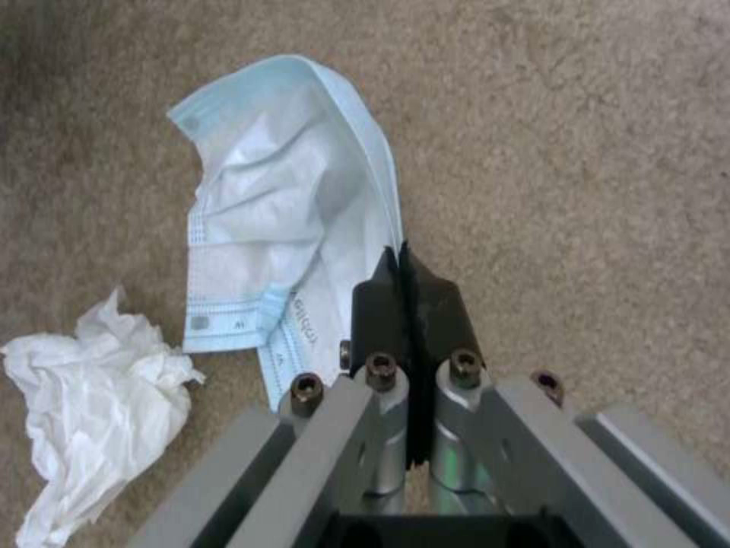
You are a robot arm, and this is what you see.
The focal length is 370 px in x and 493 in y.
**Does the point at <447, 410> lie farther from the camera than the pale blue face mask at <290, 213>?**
No.

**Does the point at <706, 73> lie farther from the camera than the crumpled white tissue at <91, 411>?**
Yes.

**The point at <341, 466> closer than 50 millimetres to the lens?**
No.

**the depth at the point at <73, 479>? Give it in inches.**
Around 5.0 inches.

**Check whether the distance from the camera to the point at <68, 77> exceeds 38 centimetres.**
No.

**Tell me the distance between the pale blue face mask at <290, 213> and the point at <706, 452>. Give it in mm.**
Around 170 millimetres.

